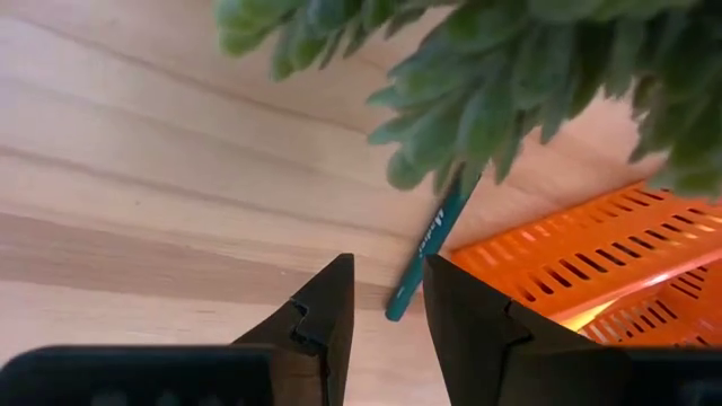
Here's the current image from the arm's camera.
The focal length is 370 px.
Prompt: In this image, how far are the gripper's fingertips from the teal pen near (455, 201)? Answer in millimeters. No need to be exact.
Response: ~57 mm

Prompt: How far should you strafe to line up with the orange bin near (572, 261)? Answer in millimeters. No need to be exact.
Response: right 72 mm

Prompt: Distance from the jaw tips to the orange bin near (572, 261) along the approach axis? Answer in millimeters. No need to be exact.
Response: ~28 mm

